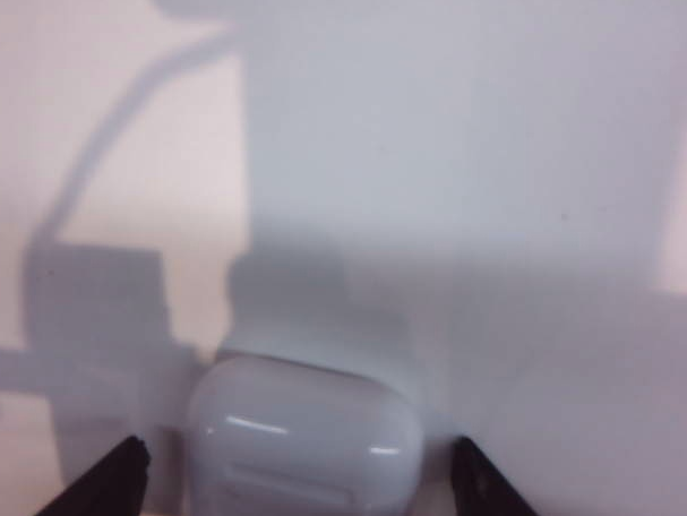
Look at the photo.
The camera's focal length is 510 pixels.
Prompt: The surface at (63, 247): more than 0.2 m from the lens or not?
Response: No.

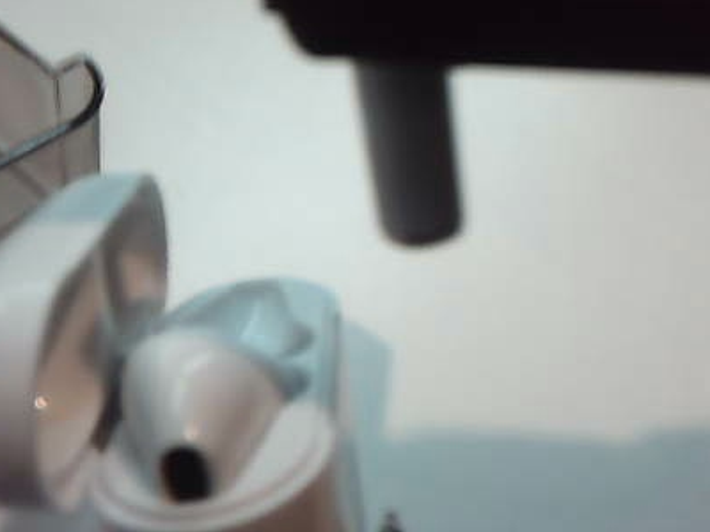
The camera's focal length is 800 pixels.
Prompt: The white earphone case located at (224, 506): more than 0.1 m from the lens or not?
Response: No.

